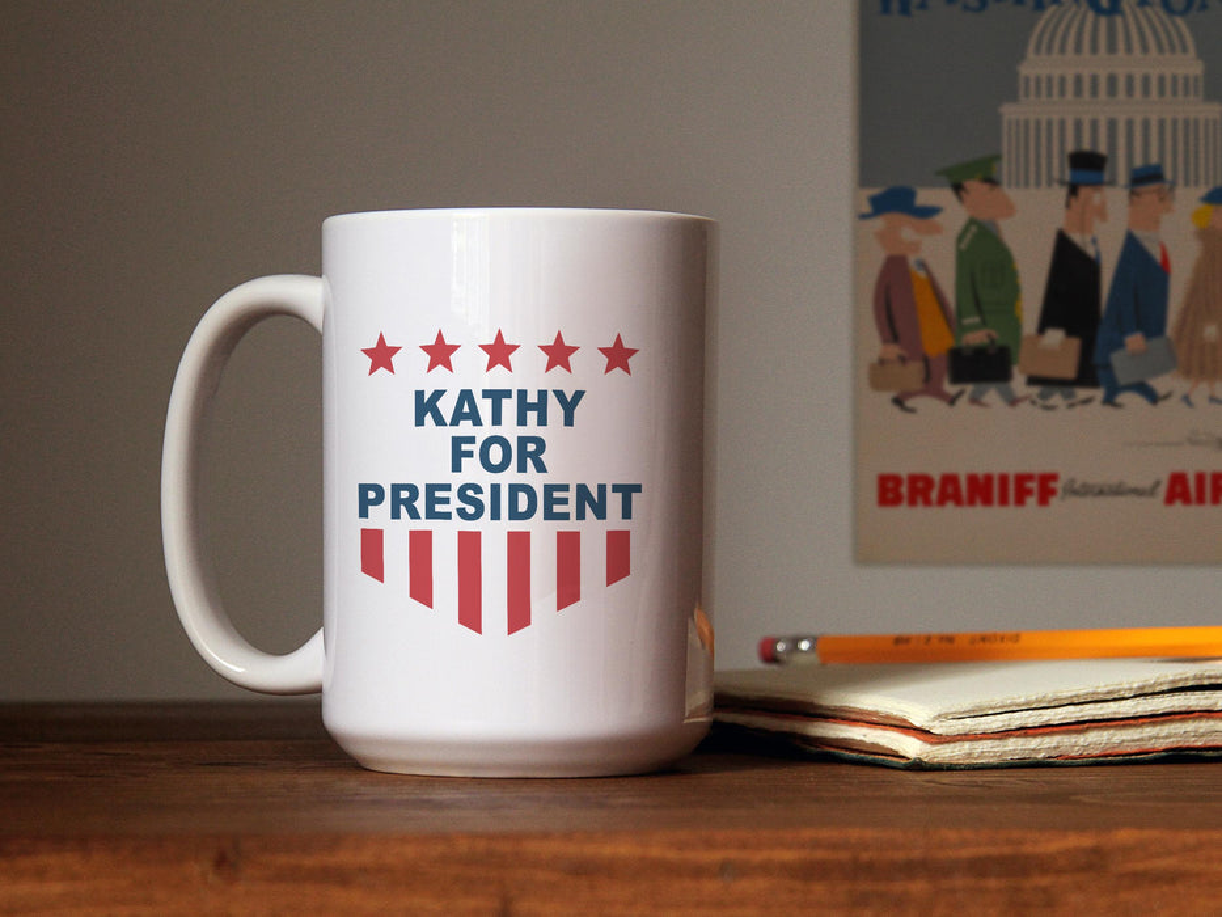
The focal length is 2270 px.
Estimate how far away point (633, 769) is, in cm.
47.6
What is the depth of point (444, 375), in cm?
46.9
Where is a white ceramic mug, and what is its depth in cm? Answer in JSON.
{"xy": [487, 487], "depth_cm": 46.7}
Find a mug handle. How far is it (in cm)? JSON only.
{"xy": [185, 487], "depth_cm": 49.1}
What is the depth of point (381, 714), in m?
0.472
